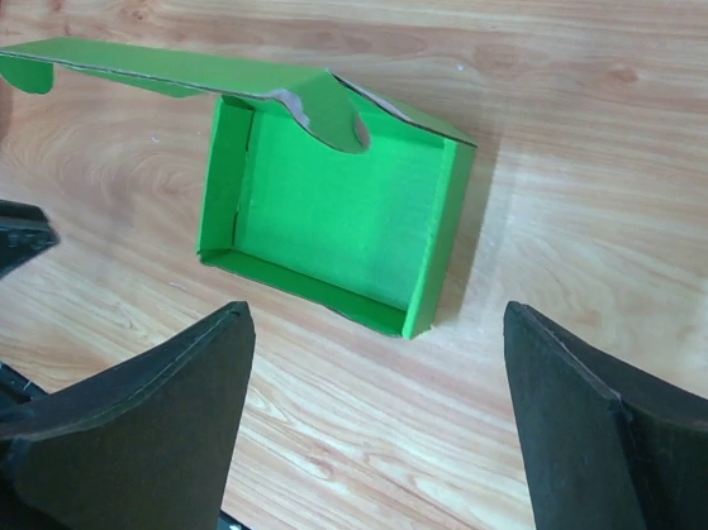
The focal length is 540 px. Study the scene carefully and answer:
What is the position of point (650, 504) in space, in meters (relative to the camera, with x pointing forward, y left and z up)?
(0.065, -0.036, -0.029)

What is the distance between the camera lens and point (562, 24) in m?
0.199

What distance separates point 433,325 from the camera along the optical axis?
0.238 meters

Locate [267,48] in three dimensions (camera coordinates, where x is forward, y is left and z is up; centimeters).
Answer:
(27.6, 4.4, 11.1)

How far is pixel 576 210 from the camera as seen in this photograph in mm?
202

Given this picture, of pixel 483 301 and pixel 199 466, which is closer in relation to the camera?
pixel 199 466

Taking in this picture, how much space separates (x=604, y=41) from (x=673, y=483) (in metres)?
0.179

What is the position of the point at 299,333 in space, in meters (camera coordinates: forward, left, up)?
(0.278, 0.027, -0.035)

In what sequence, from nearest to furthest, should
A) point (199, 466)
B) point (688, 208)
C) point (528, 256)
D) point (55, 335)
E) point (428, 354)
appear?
point (199, 466) → point (688, 208) → point (528, 256) → point (428, 354) → point (55, 335)

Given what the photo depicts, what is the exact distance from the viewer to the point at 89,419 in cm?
7.3

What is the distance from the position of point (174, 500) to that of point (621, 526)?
71 mm

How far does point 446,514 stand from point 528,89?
185mm

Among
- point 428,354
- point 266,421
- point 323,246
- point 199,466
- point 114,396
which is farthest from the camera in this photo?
point 266,421

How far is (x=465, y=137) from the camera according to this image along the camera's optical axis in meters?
0.215

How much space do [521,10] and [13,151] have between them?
14.95 inches

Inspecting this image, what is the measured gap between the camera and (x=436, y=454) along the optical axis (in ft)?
0.795

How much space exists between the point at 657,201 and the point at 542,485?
125mm

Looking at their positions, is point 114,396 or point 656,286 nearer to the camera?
point 114,396

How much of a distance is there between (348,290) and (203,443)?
154 mm

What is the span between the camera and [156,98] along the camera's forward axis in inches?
12.71

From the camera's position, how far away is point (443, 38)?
0.738 ft

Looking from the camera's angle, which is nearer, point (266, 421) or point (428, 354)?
point (428, 354)

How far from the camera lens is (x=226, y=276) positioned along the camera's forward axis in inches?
11.93
